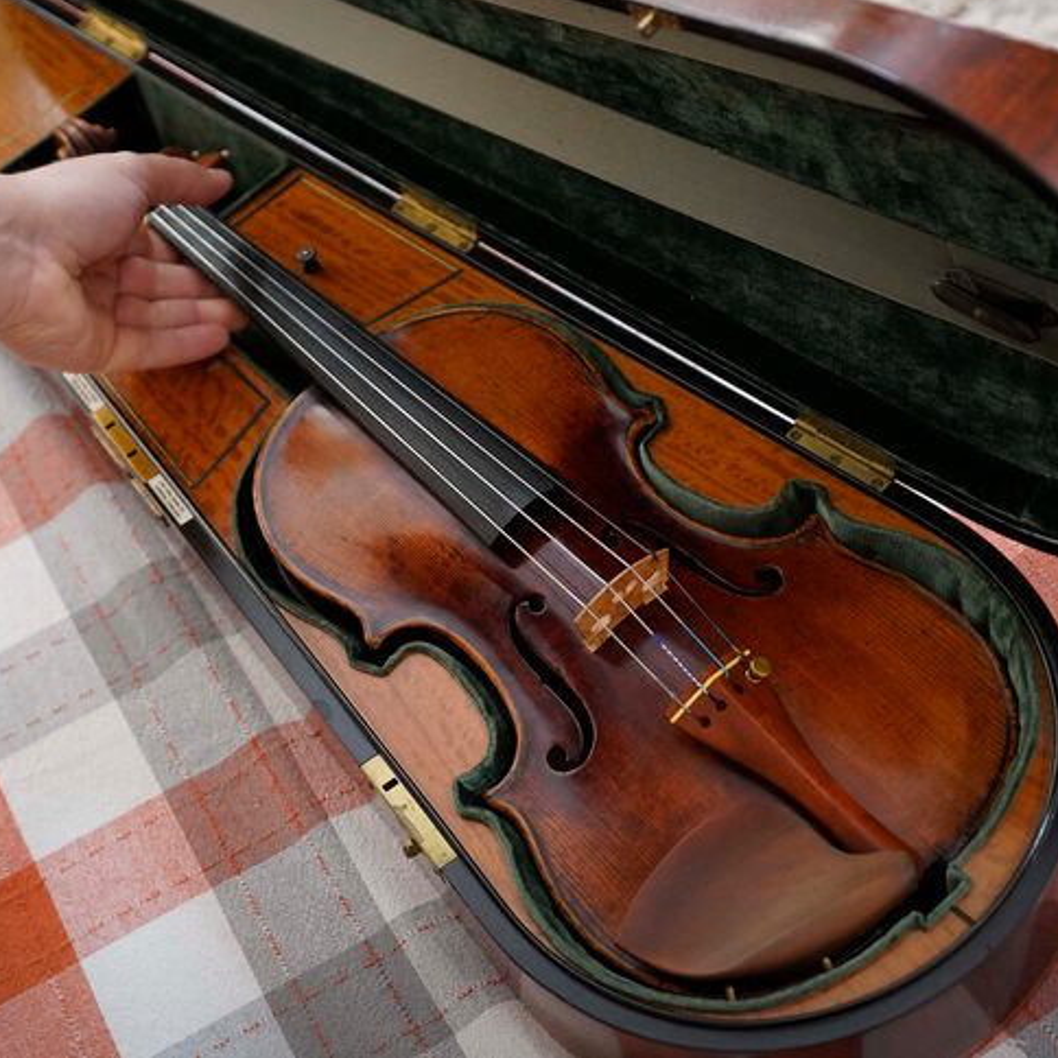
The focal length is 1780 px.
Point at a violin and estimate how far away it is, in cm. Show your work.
Location: (624, 639)
Edges: (151, 219), (932, 901)
Apparent size = sqrt((932 - 151)^2 + (901 - 219)^2) = 1037 px
True size: about 40.5 cm
Distance from the camera = focal length * true size / apparent size = 1780 * 40.5 / 1037 = 69.5 cm
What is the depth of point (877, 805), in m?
0.654
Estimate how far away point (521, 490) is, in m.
0.732
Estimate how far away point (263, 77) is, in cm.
93.1
